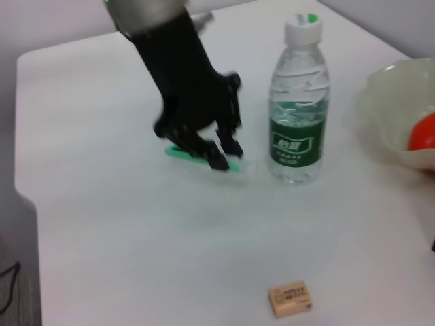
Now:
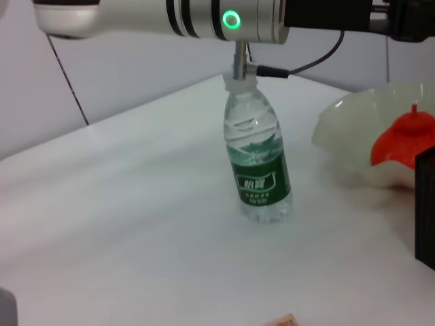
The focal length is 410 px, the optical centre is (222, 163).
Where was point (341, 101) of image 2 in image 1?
[393, 65]
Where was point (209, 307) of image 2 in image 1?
[223, 255]
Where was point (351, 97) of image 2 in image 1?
[405, 63]
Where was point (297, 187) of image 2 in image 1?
[329, 149]
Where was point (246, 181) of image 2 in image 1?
[281, 140]
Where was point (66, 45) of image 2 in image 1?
out of view
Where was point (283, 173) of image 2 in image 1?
[320, 139]
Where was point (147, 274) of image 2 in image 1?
[167, 209]
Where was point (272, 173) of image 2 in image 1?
[309, 138]
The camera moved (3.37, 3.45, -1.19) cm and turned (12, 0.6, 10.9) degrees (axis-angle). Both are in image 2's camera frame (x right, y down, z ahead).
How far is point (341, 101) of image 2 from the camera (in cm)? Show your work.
In image 1: (393, 65)
Lens distortion: small
With the camera's turn undone = (393, 65) rotated by (-12, -0.6, -10.9) degrees = (369, 124)
Shift in x = 369 − 341 = 28 px
Pixels from centre = 369 − 222 = 147 px
Depth = (focal length × move right − pixels from centre × move ahead) / shift = (410 × 3.37 − 147 × (-1.19)) / 28 = (1381.7 − (-174.93)) / 28 = 1556.63 / 28 = 55.6 cm
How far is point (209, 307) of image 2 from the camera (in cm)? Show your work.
In image 1: (223, 255)
Lens distortion: small
With the camera's turn undone = (223, 255) rotated by (-12, -0.6, -10.9) degrees = (246, 349)
Shift in y = 349 − 307 = 42 px
Pixels from centre = 349 − 163 = 186 px
Depth = (focal length × move down − pixels from centre × move ahead) / shift = (410 × 3.45 − 186 × (-1.19)) / 42 = (1414.5 − (-221.34)) / 42 = 1635.84 / 42 = 38.9 cm
